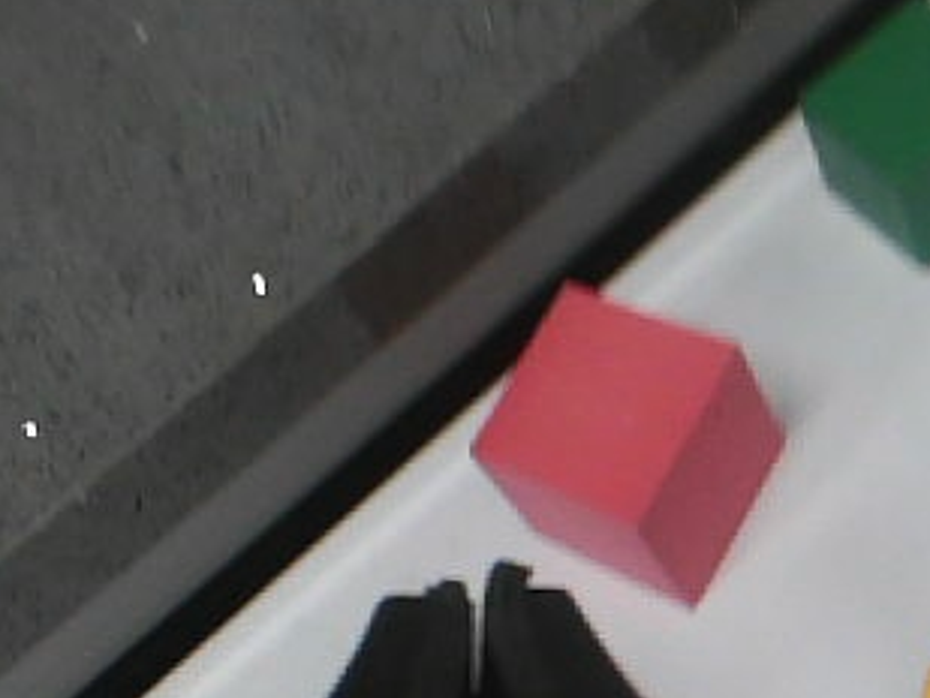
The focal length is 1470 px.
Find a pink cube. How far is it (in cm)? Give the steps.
Pixel: (633, 437)
Edges: (515, 373), (755, 499)
Span in pixels = √((755 − 515)² + (499 − 373)²) = 271 px
True span ≈ 8.1 cm
Depth = focal length × true span / span in pixels = 1470 × 8.1 / 271 = 43.9 cm
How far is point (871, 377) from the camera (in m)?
0.45
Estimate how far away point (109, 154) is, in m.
0.50
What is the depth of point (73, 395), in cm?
44.9
